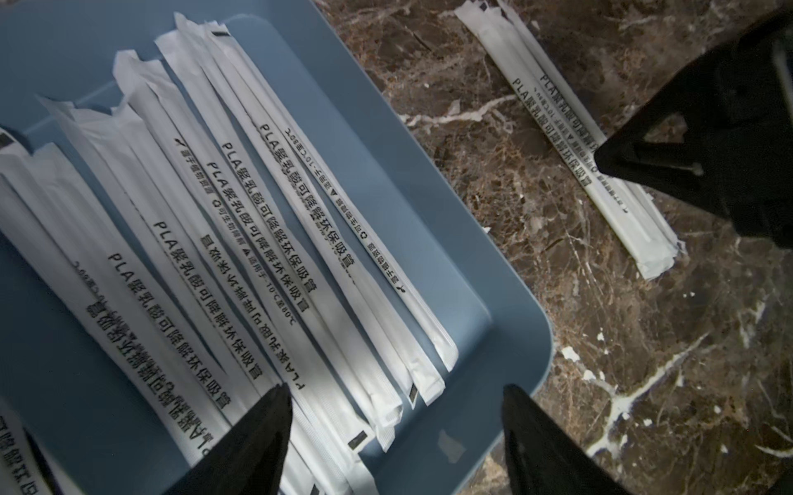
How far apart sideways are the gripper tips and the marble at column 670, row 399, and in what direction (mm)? Right: 208 millimetres
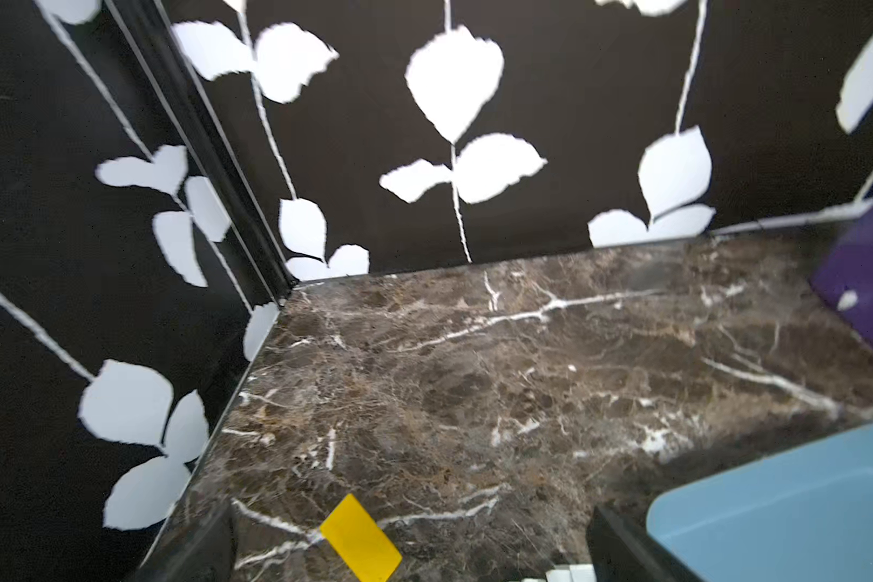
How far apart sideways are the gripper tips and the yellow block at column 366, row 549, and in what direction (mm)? Left: 25 millimetres
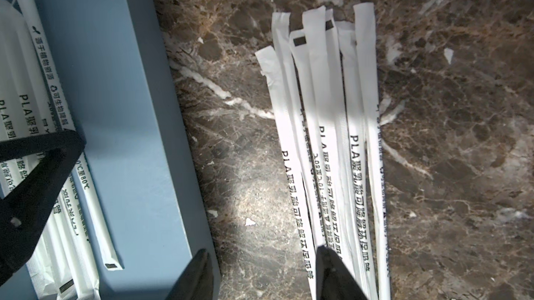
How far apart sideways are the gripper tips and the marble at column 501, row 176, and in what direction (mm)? Right: 146 millimetres
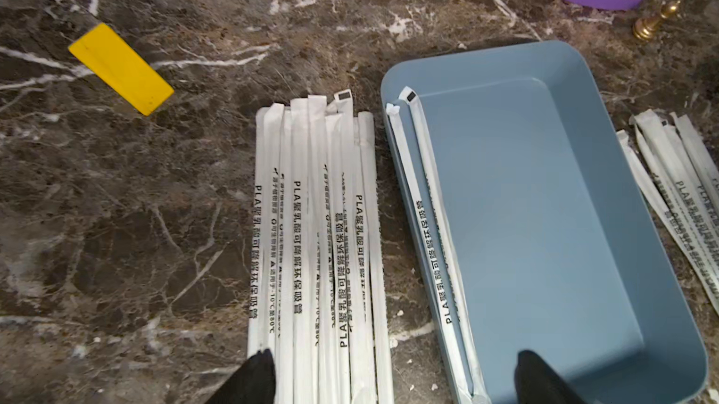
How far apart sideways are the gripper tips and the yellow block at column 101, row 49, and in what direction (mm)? Left: 204 millimetres
